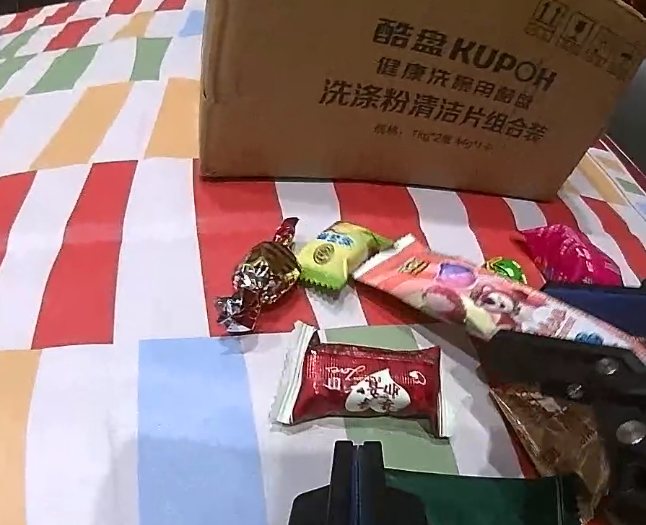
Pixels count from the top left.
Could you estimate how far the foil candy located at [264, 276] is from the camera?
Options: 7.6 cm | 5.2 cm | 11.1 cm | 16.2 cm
16.2 cm
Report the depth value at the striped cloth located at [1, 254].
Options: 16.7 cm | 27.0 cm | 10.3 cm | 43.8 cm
16.7 cm
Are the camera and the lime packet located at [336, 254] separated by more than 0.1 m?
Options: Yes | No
Yes
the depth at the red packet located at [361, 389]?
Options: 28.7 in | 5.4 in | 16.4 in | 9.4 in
5.4 in
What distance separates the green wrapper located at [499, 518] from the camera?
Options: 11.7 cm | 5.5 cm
11.7 cm
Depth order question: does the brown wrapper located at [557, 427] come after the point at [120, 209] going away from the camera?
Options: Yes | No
No
